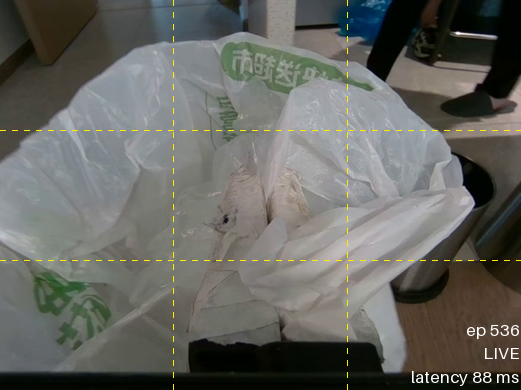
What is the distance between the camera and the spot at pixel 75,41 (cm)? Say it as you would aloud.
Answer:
two hundred sixteen centimetres
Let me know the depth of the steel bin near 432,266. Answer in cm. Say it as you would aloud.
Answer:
seventy-eight centimetres
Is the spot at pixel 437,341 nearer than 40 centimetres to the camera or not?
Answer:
no
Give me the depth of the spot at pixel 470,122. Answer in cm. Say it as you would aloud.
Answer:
one hundred forty-three centimetres
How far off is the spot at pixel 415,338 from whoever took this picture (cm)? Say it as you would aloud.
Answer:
seventy-nine centimetres
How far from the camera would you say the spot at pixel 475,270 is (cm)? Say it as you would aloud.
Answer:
ninety-three centimetres
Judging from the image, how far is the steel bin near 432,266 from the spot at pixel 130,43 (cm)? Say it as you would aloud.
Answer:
two hundred seven centimetres
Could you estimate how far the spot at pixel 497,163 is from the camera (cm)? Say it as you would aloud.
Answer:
one hundred twenty-five centimetres
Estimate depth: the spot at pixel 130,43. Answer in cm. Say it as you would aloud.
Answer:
two hundred ten centimetres
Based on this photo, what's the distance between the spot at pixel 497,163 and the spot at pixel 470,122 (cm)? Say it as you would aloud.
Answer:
twenty-five centimetres
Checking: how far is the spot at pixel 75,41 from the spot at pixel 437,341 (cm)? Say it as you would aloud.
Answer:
two hundred forty-six centimetres
